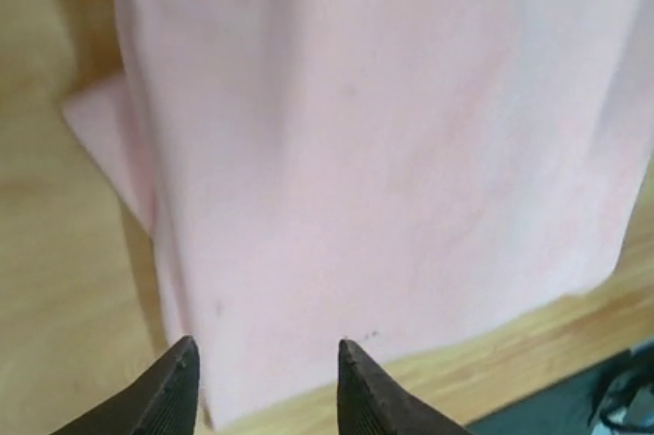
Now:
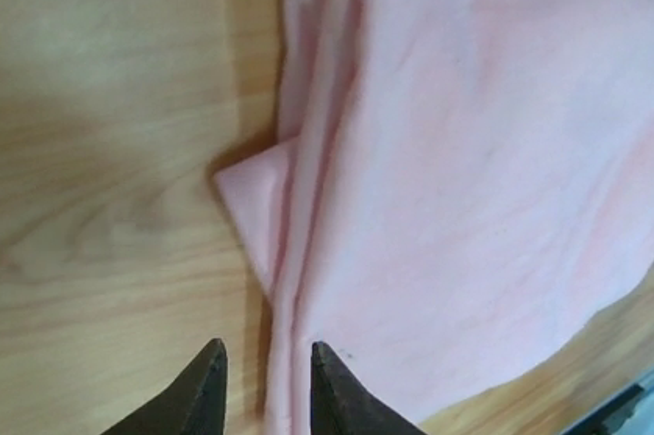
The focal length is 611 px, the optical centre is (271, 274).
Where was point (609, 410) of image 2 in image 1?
out of view
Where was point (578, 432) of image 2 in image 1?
out of view
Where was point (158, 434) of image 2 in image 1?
on the gripper
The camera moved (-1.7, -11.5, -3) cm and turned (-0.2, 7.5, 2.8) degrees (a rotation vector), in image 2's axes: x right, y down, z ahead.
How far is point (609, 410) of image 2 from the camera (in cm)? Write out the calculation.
In image 1: out of view, so can't triangulate
Depth ≈ 61.7 cm
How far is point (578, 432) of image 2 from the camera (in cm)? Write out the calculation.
In image 1: out of view, so can't triangulate
Depth ≈ 59.1 cm
